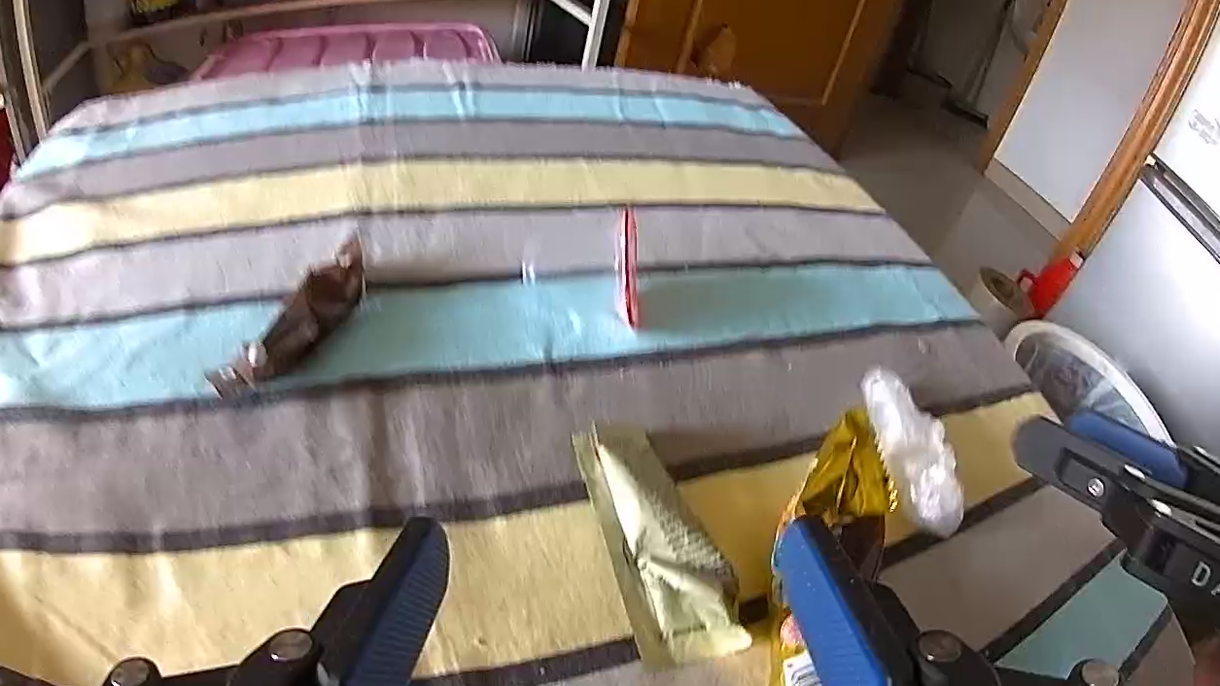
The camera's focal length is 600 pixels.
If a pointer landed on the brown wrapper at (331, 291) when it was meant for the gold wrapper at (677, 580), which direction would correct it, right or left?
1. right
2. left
1. right
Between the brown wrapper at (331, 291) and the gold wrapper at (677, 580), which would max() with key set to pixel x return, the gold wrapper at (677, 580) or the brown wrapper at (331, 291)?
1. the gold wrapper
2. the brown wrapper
1. the gold wrapper
